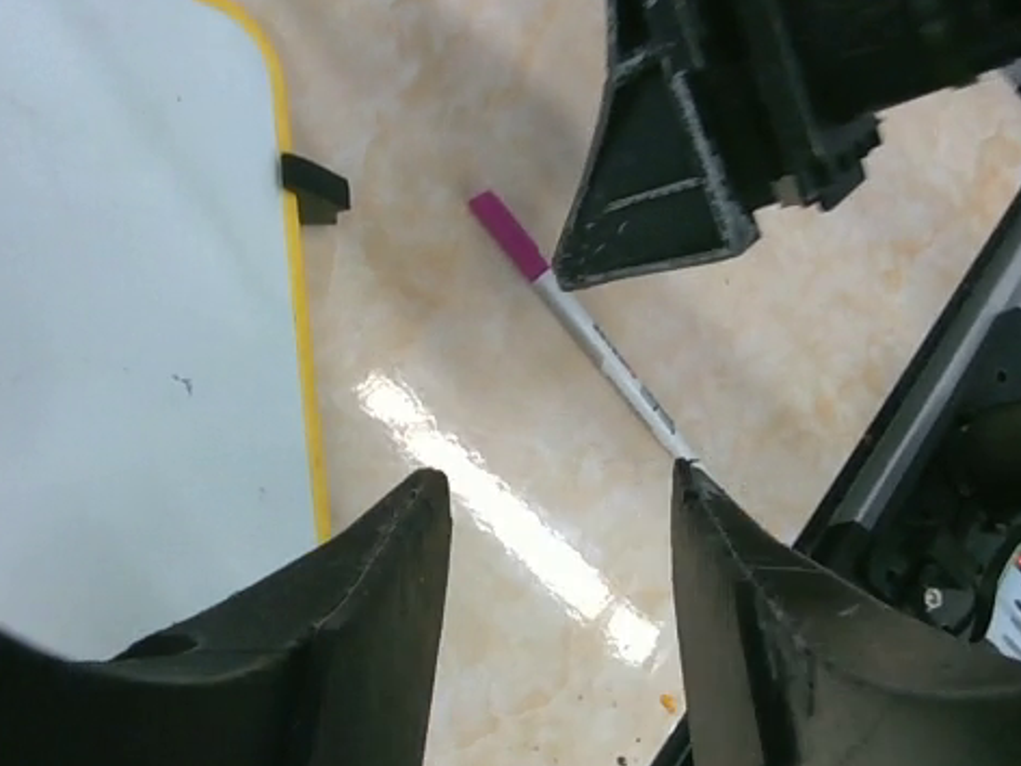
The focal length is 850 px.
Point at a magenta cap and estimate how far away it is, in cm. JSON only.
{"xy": [492, 215], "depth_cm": 36.6}
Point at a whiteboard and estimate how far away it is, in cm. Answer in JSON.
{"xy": [78, 368], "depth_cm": 22.9}
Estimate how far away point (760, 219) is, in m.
0.43
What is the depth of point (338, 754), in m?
0.08
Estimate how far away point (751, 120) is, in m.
0.24
